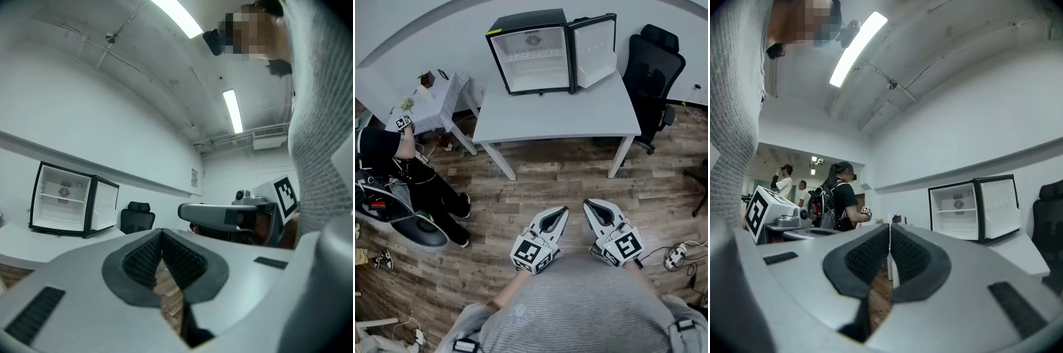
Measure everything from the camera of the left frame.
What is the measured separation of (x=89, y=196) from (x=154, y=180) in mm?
1327

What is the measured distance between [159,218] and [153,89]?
2624 mm

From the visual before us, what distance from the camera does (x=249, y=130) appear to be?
2.499m

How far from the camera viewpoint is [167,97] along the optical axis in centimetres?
172.9

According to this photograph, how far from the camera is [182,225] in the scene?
8.899ft

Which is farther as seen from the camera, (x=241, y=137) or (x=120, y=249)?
(x=241, y=137)

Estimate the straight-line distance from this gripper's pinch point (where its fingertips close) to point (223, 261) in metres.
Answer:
0.070

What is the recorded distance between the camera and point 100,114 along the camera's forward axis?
3.744 ft

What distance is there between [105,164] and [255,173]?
3.733m

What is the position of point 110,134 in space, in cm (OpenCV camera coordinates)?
(-95.4, -62.3, 127.2)

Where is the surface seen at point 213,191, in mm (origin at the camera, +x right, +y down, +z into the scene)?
(1263, 491, 3451)

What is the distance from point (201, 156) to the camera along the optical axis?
12.970ft

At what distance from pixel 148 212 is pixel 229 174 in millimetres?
2857

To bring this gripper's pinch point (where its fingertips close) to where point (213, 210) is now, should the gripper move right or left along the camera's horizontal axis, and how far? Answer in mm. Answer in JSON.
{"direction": "right", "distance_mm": 56}

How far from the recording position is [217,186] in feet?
11.248

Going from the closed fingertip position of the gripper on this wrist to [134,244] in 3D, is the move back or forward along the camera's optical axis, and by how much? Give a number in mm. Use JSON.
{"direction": "back", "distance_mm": 41}

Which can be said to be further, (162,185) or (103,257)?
(162,185)

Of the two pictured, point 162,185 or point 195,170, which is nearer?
point 162,185

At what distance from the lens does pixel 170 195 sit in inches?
94.66

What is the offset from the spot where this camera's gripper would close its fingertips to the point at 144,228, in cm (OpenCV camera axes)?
(-45.0, 71.6, 129.5)

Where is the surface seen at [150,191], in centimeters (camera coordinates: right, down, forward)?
(-49.1, 28.7, 193.7)

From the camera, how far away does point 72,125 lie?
835 mm

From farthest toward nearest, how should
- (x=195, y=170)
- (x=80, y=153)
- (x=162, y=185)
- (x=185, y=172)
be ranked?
(x=195, y=170) → (x=185, y=172) → (x=162, y=185) → (x=80, y=153)

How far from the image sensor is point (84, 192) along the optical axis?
2.383 feet

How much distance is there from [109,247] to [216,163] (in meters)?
3.916

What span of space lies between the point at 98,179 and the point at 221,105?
283.0 centimetres

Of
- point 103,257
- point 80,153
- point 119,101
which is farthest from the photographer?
point 119,101
